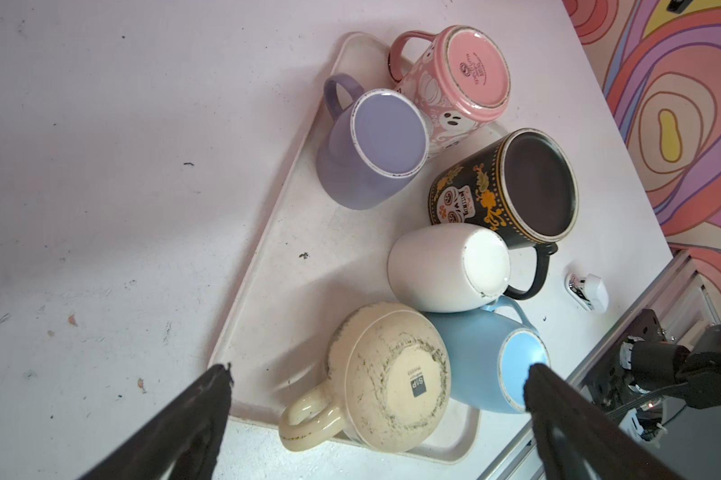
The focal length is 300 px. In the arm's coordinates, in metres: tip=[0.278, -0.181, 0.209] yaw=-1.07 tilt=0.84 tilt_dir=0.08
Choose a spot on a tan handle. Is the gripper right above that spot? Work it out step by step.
Tan handle: pixel (304, 433)
Going straight down, the gripper lands at: (282, 334)
Error right in the picture ≈ 0.011 m
Error up in the picture ≈ -0.056 m
Picture right, in the arm's axes = (cos(yaw), sin(yaw)) = (cos(-1.07), sin(-1.07)) = (0.480, -0.877)
Picture up, in the arm's axes = (-sin(yaw), cos(yaw)) = (0.877, 0.480)
Move = error right × picture right + error up × picture up = 0.011 × (0.480, -0.877) + (-0.056) × (0.877, 0.480) = (-0.044, -0.037) m
New position = tip + move = (0.278, -0.181) + (-0.044, -0.037) = (0.234, -0.218) m
Distance to move = √((-0.044)² + (-0.037)²) = 0.057 m
Lined up (within 0.02 m)? 0.057 ≥ 0.02, so no
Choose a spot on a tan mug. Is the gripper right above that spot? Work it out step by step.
Tan mug: pixel (383, 393)
Going straight down, the gripper lands at: (282, 334)
Error right in the picture ≈ 0.056 m
Error up in the picture ≈ -0.032 m
Picture right, in the arm's axes = (cos(yaw), sin(yaw)) = (cos(-1.07), sin(-1.07)) = (0.480, -0.877)
Picture up, in the arm's axes = (-sin(yaw), cos(yaw)) = (0.877, 0.480)
Move = error right × picture right + error up × picture up = 0.056 × (0.480, -0.877) + (-0.032) × (0.877, 0.480) = (-0.001, -0.064) m
New position = tip + move = (0.278, -0.181) + (-0.001, -0.064) = (0.277, -0.245) m
Distance to move = √((-0.001)² + (-0.064)²) = 0.064 m
Lined up (within 0.02 m)? 0.064 ≥ 0.02, so no
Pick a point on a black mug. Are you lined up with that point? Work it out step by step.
Black mug: pixel (509, 190)
Going straight down, the gripper lands at: (282, 334)
Error right in the picture ≈ 0.164 m
Error up in the picture ≈ 0.110 m
Picture right, in the arm's axes = (cos(yaw), sin(yaw)) = (cos(-1.07), sin(-1.07)) = (0.480, -0.877)
Picture up, in the arm's axes = (-sin(yaw), cos(yaw)) = (0.877, 0.480)
Move = error right × picture right + error up × picture up = 0.164 × (0.480, -0.877) + 0.110 × (0.877, 0.480) = (0.175, -0.091) m
New position = tip + move = (0.278, -0.181) + (0.175, -0.091) = (0.453, -0.272) m
Distance to move = √(0.175² + (-0.091)²) = 0.197 m
Lined up (within 0.02 m)? 0.197 ≥ 0.02, so no
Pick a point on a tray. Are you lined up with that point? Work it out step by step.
Tray: pixel (317, 271)
Going straight down, the gripper lands at: (282, 334)
Error right in the picture ≈ 0.028 m
Error up in the picture ≈ 0.051 m
Picture right, in the arm's axes = (cos(yaw), sin(yaw)) = (cos(-1.07), sin(-1.07)) = (0.480, -0.877)
Picture up, in the arm's axes = (-sin(yaw), cos(yaw)) = (0.877, 0.480)
Move = error right × picture right + error up × picture up = 0.028 × (0.480, -0.877) + 0.051 × (0.877, 0.480) = (0.058, 0.000) m
New position = tip + move = (0.278, -0.181) + (0.058, 0.000) = (0.336, -0.181) m
Distance to move = √(0.058² + 0.000²) = 0.058 m
Lined up (within 0.02 m)? 0.058 ≥ 0.02, so no
